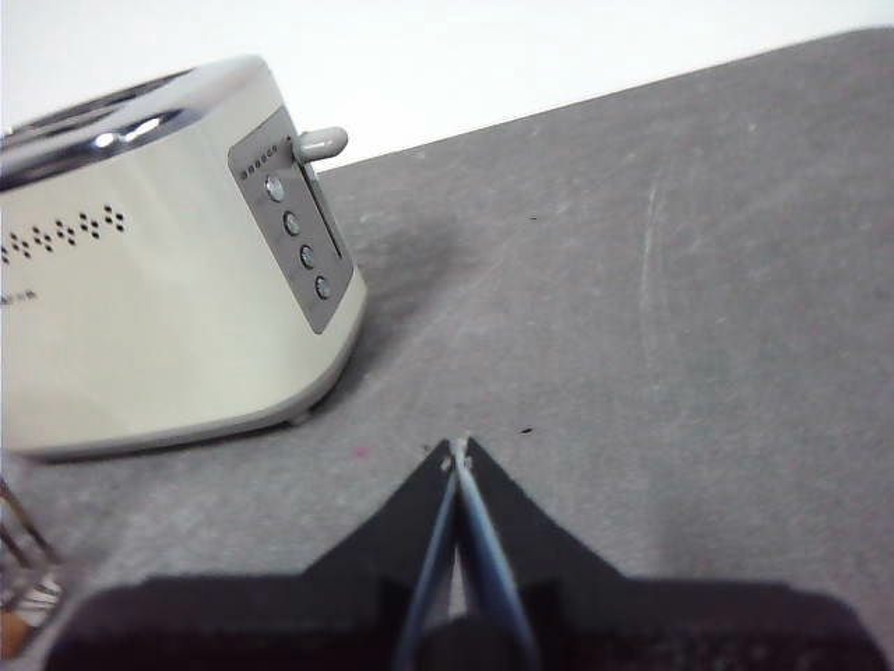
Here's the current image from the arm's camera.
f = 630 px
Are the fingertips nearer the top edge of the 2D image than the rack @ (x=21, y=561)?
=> yes
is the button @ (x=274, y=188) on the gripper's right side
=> no
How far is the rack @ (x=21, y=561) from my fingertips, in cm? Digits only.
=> 33.3
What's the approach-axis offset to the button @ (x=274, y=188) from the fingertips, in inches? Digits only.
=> 9.4
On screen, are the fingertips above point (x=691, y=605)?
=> yes
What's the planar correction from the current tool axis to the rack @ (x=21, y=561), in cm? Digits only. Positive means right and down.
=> -23.6, 16.5
